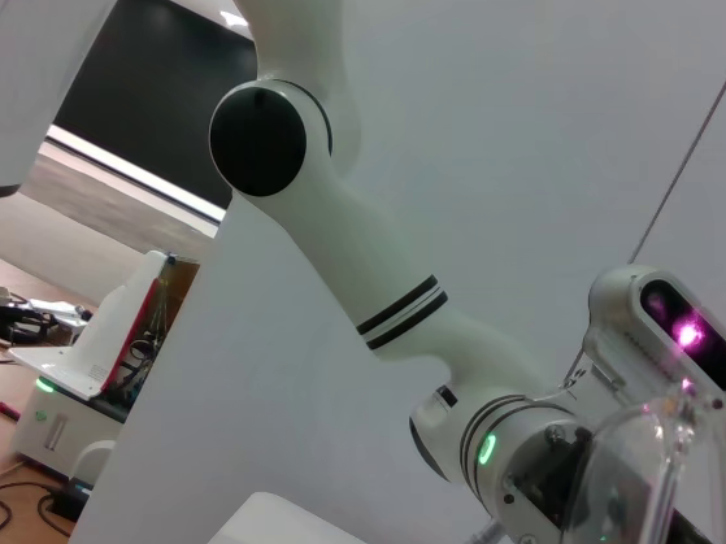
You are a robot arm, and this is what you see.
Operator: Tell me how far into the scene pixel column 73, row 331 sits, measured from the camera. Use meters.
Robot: Somewhere near 2.812 m.
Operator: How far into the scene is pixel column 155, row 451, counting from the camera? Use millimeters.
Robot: 788 mm or so.
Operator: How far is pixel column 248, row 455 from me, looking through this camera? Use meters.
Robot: That's 0.764 m.
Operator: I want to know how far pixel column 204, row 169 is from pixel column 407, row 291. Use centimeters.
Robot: I'd say 348.4 cm.
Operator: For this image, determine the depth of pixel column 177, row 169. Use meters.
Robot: 3.802 m, roughly.
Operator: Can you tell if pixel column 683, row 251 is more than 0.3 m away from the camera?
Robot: yes
